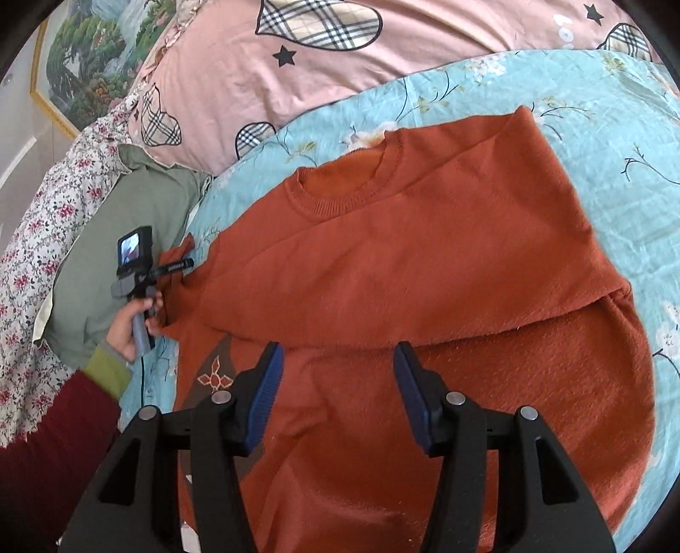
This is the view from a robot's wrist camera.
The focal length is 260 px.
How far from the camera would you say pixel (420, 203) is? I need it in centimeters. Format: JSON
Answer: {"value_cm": 23.8}
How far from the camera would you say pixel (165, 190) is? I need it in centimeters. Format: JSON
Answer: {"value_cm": 55.1}
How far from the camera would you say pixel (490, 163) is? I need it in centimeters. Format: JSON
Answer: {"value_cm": 19.5}
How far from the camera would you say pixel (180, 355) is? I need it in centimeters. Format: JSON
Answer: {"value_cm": 31.6}
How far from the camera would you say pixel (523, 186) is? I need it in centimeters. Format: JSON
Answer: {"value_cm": 16.6}
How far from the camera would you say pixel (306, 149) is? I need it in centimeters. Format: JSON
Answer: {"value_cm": 39.9}
